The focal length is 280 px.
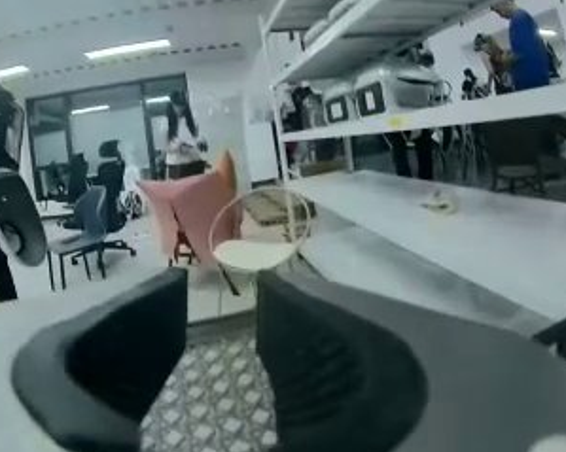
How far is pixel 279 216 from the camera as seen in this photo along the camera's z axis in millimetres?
3398

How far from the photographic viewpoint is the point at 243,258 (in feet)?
4.741

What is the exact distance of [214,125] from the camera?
4.649 m

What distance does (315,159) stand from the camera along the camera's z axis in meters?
4.780

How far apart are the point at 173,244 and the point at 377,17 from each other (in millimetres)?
1740

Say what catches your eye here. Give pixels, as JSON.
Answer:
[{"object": "desk lattice", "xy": [205, 403]}]

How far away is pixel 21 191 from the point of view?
1032mm

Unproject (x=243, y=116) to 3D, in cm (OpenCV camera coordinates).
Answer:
(-67.1, -192.5, 476.7)

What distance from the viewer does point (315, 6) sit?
59.63 inches

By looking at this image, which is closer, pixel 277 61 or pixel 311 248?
pixel 311 248

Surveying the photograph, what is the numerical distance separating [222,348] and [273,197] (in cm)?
363.6

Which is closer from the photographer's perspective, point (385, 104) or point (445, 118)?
point (445, 118)

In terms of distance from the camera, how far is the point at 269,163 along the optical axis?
5.058 metres

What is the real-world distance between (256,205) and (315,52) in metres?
2.783

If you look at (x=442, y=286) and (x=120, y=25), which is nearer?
(x=442, y=286)

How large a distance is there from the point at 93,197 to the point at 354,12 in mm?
2200

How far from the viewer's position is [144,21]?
2.678 meters

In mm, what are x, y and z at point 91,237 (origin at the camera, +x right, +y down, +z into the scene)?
(-1484, 176, 1997)
